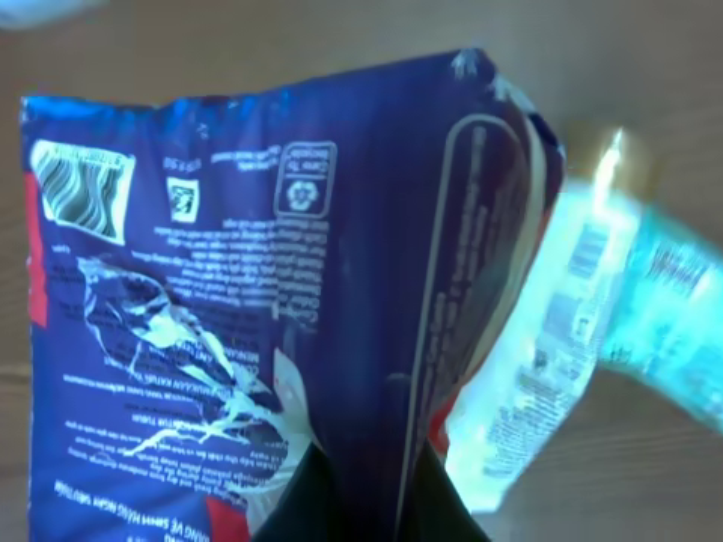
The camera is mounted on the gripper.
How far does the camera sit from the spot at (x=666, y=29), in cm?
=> 22.4cm
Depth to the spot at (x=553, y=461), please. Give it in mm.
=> 270mm
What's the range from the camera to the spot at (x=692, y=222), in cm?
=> 23.5cm
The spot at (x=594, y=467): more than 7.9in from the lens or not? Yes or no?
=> Yes
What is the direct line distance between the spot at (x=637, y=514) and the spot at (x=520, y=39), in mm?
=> 262mm
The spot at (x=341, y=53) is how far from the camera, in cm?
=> 25.1cm
